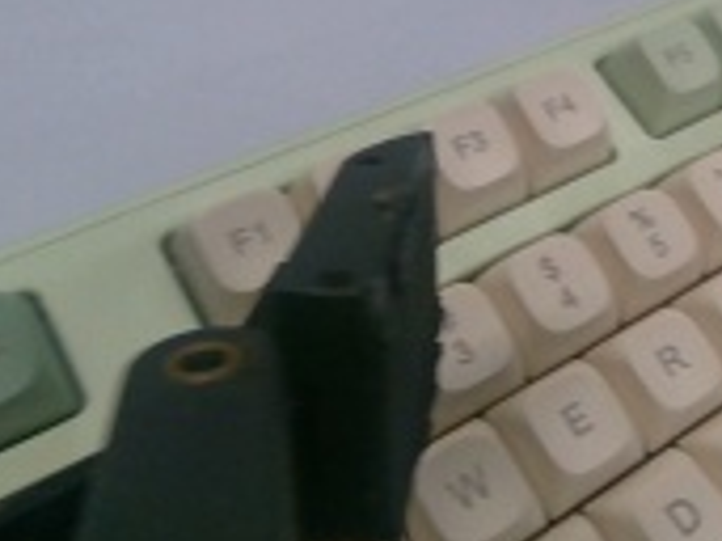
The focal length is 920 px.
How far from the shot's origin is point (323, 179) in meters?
0.138

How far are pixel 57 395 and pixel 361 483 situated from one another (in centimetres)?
6.3

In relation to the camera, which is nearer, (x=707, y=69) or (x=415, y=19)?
(x=707, y=69)

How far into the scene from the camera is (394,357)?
0.259ft

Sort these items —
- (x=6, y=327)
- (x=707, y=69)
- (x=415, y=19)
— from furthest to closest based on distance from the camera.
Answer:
(x=415, y=19)
(x=707, y=69)
(x=6, y=327)

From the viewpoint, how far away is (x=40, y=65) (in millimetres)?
200

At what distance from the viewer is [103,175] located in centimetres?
18.7

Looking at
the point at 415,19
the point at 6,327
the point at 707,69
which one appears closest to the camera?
the point at 6,327

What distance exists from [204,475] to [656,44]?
0.127 metres

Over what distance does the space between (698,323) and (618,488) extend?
3.1 centimetres

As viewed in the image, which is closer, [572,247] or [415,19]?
[572,247]

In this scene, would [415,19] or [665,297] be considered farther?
[415,19]

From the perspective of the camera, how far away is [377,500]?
8.0cm

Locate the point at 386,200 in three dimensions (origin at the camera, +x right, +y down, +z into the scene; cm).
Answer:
(0.3, -0.7, 9.1)

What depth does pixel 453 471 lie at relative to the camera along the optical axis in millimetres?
126

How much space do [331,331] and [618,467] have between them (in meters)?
0.070

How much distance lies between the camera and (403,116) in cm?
15.3

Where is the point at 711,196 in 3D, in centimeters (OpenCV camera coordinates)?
(5.9, -1.2, 14.7)

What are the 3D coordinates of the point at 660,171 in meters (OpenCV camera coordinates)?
(0.053, -0.018, 0.157)

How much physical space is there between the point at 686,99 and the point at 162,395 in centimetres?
12.0

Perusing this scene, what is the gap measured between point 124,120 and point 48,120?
0.014m

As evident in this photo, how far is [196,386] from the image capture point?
0.074 metres

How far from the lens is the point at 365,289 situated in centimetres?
7.6
